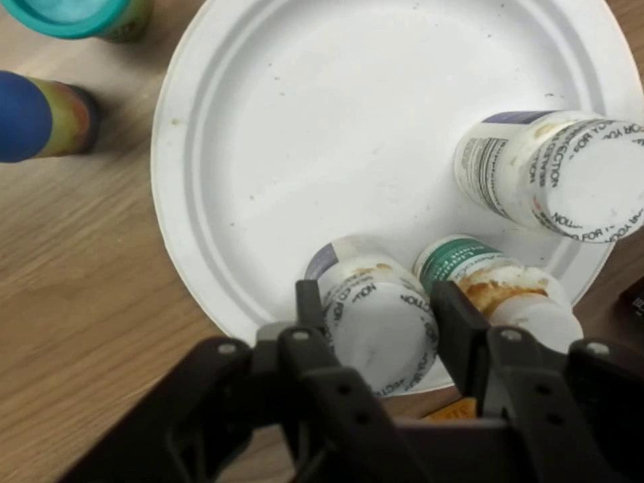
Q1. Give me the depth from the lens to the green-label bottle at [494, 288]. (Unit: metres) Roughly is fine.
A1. Roughly 0.18 metres

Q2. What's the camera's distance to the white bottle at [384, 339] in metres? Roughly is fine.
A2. Roughly 0.16 metres

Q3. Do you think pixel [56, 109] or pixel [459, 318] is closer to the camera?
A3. Pixel [459, 318]

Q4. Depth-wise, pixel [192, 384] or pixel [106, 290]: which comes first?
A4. Pixel [192, 384]

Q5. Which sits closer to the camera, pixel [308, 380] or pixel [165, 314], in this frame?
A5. Pixel [308, 380]

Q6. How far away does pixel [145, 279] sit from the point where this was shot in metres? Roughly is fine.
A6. Roughly 0.25 metres

